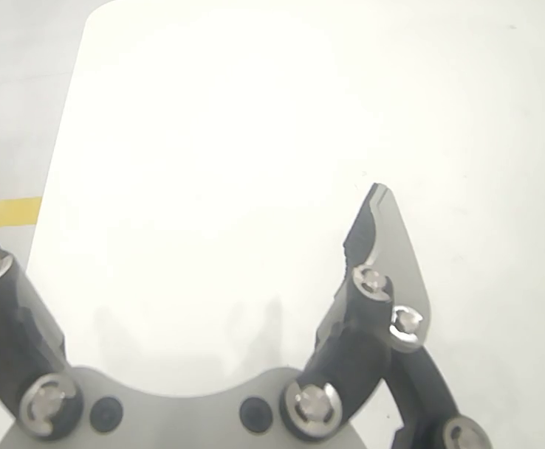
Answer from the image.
What distance is pixel (470, 37) from the camera at in m? Answer in JSON. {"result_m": 0.419}
What distance is pixel (247, 163) from the camera at in m? Answer in JSON. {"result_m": 0.337}
What distance is pixel (498, 385) from the camera at in m? Answer in JSON. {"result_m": 0.268}
What distance is pixel (184, 241) from the camera at in m? Answer in JSON. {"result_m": 0.301}
What distance is pixel (8, 365) from the camera at in m? Answer in JSON. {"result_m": 0.061}
What distance is pixel (115, 307) from the camera at in m? Answer in JSON. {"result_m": 0.274}
